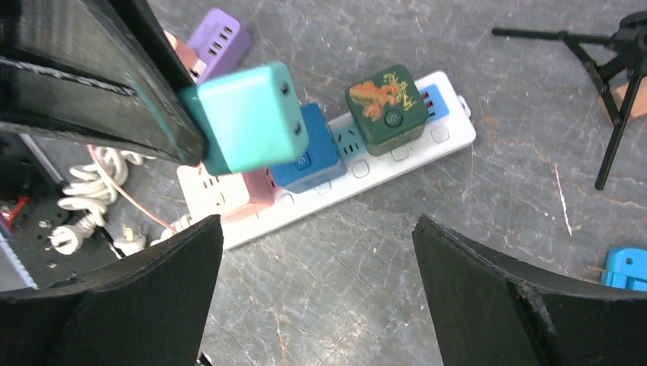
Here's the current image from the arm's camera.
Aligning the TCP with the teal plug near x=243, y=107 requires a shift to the left.
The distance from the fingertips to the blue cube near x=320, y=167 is thirteen centimetres.
